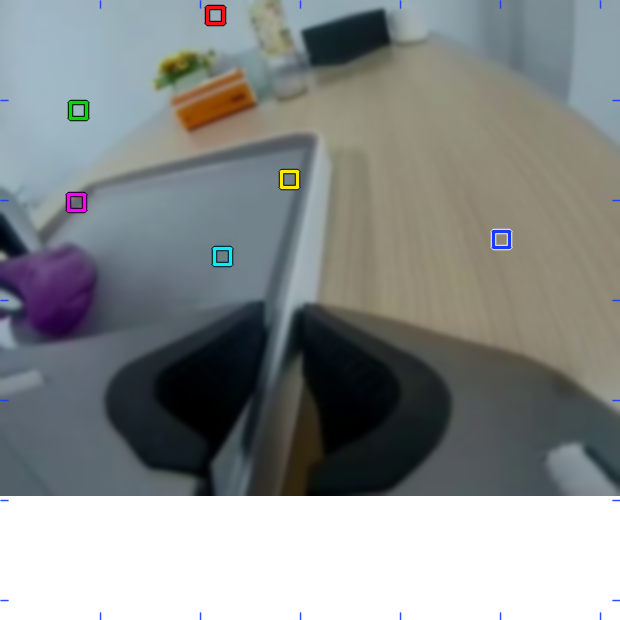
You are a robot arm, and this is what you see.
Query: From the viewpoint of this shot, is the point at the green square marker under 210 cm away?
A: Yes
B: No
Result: A: Yes
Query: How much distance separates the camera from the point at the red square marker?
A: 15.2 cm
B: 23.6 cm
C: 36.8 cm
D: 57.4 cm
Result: D: 57.4 cm
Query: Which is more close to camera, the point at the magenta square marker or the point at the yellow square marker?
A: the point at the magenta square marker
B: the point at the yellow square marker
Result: B: the point at the yellow square marker
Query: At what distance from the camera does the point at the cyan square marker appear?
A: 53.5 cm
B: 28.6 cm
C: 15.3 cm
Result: C: 15.3 cm
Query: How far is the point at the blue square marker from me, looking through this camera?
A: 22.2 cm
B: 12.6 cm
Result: B: 12.6 cm
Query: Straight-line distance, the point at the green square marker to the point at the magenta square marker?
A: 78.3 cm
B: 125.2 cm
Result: B: 125.2 cm
